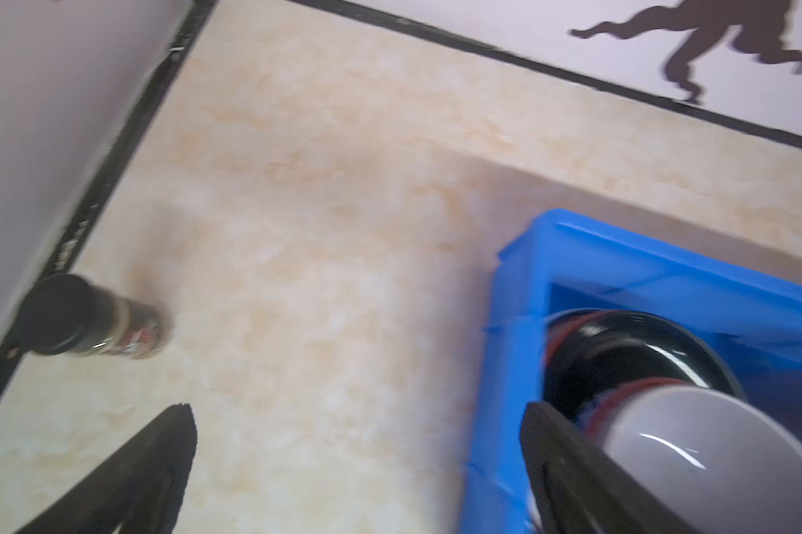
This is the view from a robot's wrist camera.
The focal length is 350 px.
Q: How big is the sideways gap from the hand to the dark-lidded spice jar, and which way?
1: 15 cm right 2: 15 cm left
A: 2: 15 cm left
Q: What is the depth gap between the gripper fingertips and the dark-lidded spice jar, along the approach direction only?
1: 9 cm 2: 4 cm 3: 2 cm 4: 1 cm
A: 1: 9 cm
